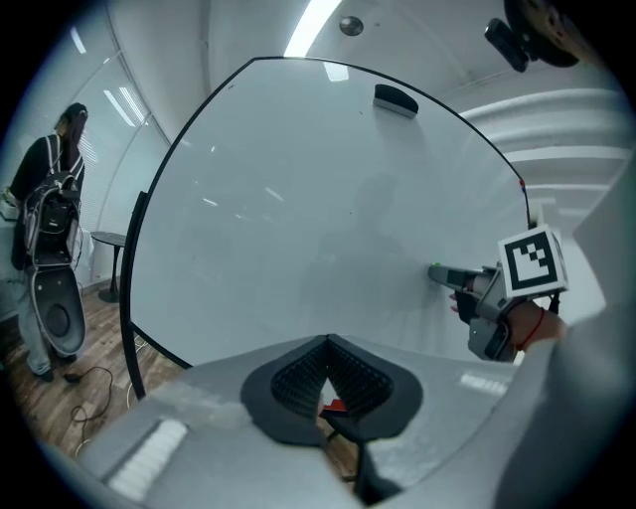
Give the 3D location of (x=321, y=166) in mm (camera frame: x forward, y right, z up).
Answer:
(237, 0, 157)

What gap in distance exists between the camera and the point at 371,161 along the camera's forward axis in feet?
0.801

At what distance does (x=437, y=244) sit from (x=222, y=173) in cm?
42.8

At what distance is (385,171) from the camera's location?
0.805ft

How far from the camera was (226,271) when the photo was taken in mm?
221

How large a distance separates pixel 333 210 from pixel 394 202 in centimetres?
11.3

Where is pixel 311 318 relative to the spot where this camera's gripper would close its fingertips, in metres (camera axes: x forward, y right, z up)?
(0.119, -0.024, -0.046)

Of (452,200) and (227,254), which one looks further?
(452,200)

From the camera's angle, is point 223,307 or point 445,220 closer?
point 223,307

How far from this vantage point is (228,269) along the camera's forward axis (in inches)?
8.73

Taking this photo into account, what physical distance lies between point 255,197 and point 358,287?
0.225m

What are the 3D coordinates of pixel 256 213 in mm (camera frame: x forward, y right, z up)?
(228, -105, 71)

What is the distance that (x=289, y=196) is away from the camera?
232 millimetres

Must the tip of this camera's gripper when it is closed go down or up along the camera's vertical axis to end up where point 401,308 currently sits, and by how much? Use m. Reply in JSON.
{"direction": "down", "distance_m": 0.039}

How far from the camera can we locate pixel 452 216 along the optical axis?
0.254 meters

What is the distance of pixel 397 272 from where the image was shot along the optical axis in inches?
9.49

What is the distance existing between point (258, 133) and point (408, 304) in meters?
0.430

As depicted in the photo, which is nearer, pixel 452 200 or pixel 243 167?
pixel 243 167

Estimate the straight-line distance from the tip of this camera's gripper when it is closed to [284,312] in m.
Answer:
0.139

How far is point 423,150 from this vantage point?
0.837ft

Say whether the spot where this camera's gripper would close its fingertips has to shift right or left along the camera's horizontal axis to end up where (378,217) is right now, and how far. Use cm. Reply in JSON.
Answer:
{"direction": "right", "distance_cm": 8.8}

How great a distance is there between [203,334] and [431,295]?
0.434 meters

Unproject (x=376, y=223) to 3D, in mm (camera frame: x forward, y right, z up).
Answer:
(241, 92, 56)

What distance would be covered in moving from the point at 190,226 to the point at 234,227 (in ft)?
0.308

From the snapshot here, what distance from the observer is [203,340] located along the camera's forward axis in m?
0.214
